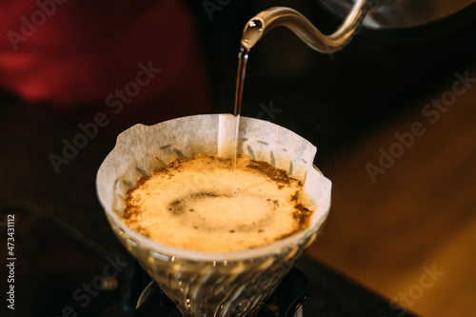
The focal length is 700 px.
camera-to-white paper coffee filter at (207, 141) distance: 37.6 centimeters
